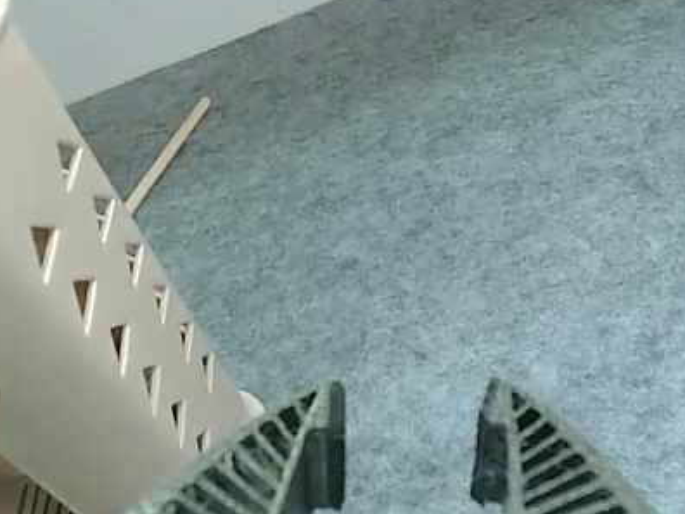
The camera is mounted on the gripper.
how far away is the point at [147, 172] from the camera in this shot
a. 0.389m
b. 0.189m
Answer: a
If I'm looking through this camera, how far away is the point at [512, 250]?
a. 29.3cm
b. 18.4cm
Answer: a
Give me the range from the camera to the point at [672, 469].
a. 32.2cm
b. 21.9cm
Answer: b
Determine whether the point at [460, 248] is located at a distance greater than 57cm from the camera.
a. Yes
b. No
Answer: b
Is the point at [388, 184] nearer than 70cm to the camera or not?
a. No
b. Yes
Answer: b
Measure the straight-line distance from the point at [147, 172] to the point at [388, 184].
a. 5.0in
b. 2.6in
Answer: a
